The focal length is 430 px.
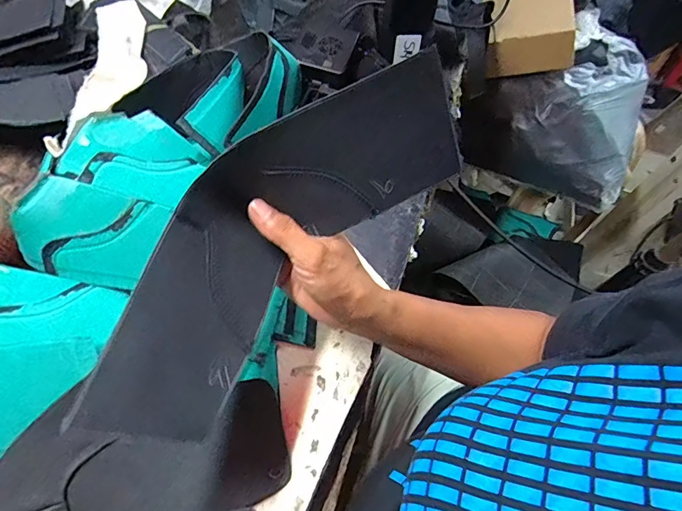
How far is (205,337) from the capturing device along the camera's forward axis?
0.883ft

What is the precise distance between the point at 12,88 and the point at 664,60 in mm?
1926

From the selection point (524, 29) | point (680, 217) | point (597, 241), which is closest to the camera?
point (680, 217)

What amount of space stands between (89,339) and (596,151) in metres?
0.876

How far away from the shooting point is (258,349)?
384mm

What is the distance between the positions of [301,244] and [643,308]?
204mm

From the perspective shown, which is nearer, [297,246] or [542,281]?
[297,246]

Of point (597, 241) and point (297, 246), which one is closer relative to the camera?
point (297, 246)

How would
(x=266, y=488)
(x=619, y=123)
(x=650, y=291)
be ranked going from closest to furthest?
(x=650, y=291)
(x=266, y=488)
(x=619, y=123)

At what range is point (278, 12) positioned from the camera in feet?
2.116

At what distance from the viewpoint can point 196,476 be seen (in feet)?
1.078

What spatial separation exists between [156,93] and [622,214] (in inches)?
44.49

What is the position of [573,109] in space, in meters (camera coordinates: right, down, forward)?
(0.438, -0.275, 0.810)

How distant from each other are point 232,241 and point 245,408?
14.5cm

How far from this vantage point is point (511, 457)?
0.711ft

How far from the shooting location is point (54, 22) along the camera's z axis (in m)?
0.534

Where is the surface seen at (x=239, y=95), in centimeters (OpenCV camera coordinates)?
(-11.1, -17.6, 47.1)

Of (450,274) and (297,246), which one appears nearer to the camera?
(297,246)

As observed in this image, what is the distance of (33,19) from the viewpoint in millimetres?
531

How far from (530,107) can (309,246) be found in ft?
2.336

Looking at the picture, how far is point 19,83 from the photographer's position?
473 millimetres

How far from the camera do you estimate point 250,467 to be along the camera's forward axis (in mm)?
338

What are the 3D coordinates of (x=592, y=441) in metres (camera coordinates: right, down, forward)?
(0.114, 0.084, 0.194)
